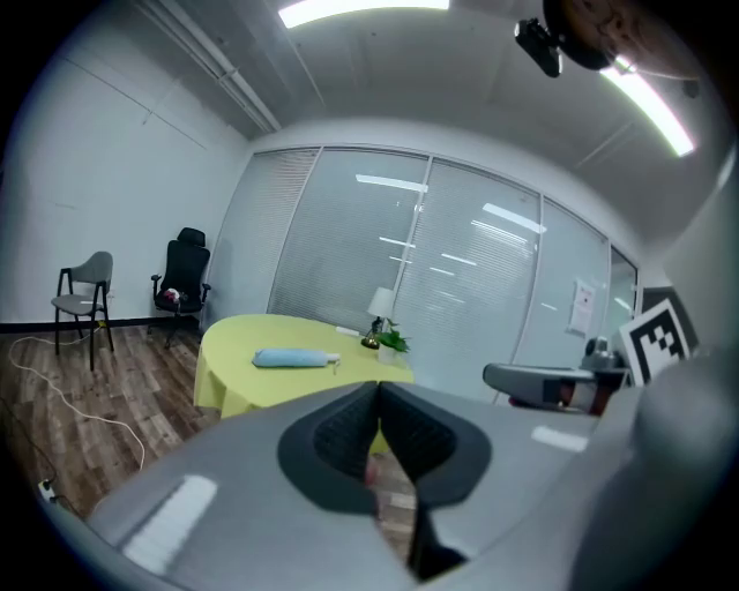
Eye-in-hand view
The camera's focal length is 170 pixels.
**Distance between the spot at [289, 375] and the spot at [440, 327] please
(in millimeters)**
Roughly 1068 mm.

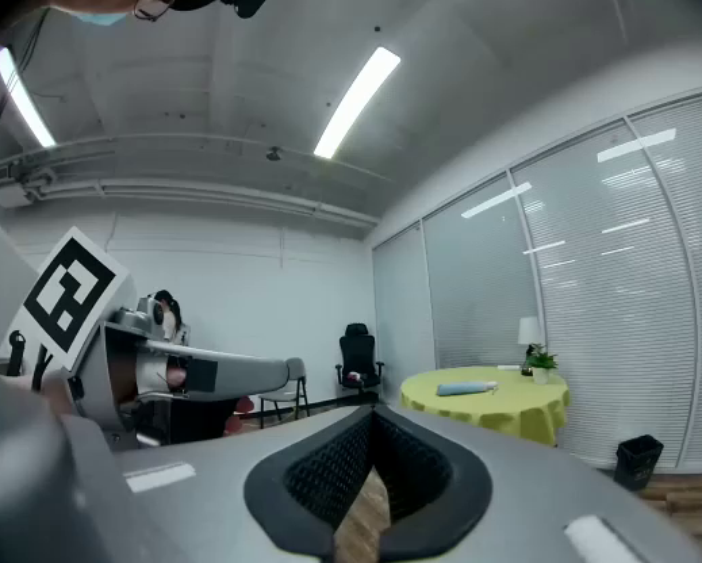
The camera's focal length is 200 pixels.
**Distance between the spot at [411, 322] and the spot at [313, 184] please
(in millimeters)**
Roughly 2515 mm.

